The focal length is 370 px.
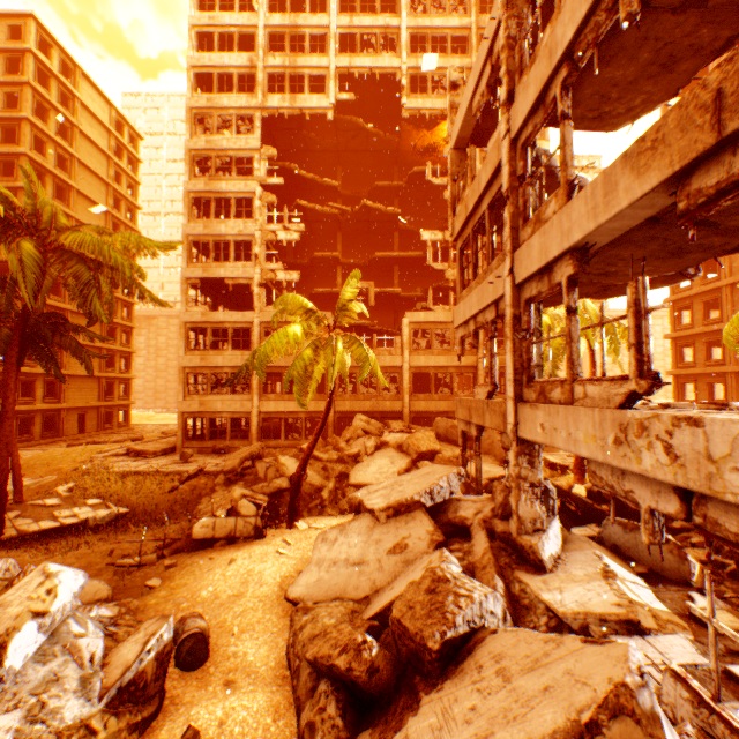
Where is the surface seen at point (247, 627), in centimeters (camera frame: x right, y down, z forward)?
(-225, 477, 682)

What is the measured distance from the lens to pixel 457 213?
1195 centimetres

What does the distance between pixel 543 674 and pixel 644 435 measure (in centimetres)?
256

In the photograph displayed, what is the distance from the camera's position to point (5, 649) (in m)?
4.33

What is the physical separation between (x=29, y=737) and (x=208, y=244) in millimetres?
28463

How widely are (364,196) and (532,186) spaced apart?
27948mm

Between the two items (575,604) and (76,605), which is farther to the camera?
(76,605)

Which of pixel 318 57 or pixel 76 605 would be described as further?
pixel 318 57

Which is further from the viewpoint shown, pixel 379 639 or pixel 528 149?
pixel 528 149

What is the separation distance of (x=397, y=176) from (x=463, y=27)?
1059 cm

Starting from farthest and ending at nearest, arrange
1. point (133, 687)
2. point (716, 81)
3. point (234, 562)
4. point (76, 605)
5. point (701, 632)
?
point (234, 562)
point (76, 605)
point (701, 632)
point (133, 687)
point (716, 81)

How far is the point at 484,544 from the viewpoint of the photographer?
749 cm

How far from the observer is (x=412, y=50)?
28.2m

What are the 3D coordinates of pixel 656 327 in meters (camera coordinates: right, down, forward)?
(54.94, -8.07, 70.75)

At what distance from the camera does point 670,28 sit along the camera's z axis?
543 cm

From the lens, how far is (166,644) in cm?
498

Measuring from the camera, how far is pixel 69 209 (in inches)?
1395

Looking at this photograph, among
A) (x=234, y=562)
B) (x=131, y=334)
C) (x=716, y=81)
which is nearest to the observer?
(x=716, y=81)

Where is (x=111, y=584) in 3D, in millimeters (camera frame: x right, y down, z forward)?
(-6231, 5200, 8922)

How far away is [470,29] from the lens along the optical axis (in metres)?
26.3

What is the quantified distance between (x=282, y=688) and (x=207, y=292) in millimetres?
27452

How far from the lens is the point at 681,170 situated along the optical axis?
11.5 feet

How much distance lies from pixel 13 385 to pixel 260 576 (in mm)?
11202
